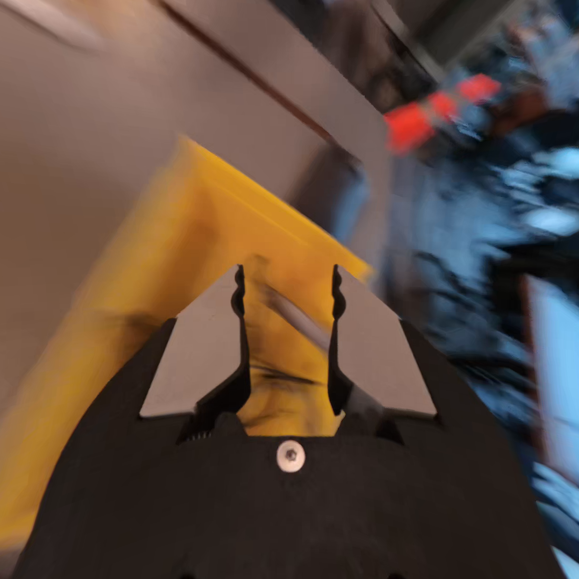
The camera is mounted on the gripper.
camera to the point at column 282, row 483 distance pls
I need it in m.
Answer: About 0.046 m
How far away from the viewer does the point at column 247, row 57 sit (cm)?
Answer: About 37.5 cm
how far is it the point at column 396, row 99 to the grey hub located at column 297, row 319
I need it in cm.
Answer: About 265.3 cm
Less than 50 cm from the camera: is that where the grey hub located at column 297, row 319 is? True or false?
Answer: True
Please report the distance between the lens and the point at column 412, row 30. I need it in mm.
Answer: About 520 mm
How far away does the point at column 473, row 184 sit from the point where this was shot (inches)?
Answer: About 103.0 in
